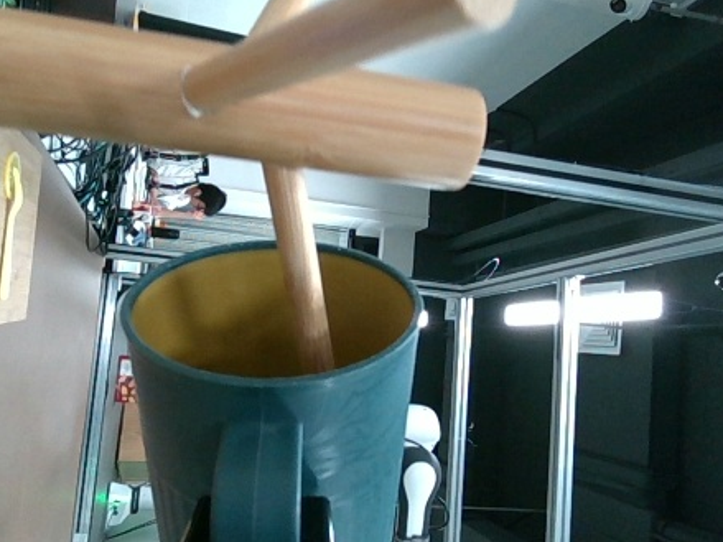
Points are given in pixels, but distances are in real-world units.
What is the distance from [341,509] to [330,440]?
0.022 meters

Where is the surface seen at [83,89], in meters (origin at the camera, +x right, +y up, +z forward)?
(-0.056, 0.036, 0.124)

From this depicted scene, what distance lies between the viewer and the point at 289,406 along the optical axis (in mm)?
133

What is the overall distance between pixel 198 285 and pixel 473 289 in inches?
76.78

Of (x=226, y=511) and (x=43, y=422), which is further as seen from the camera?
(x=43, y=422)

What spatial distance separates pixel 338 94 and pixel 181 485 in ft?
0.322

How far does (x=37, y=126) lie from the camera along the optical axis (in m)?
0.128

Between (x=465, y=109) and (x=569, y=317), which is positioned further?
(x=569, y=317)

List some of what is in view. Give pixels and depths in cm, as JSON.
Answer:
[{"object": "cup", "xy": [265, 383], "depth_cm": 13.2}]

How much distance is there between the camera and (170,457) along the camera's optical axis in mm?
149

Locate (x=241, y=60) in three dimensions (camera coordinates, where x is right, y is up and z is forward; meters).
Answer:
(-0.021, 0.036, 0.110)

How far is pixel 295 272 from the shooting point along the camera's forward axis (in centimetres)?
16.2

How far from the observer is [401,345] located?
14.7 centimetres

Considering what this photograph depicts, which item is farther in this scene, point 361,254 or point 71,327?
point 71,327

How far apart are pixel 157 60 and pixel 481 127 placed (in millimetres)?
72

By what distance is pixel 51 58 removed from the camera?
12.1 cm

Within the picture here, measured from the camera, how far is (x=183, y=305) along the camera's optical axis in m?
0.184

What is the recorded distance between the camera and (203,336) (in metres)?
0.193
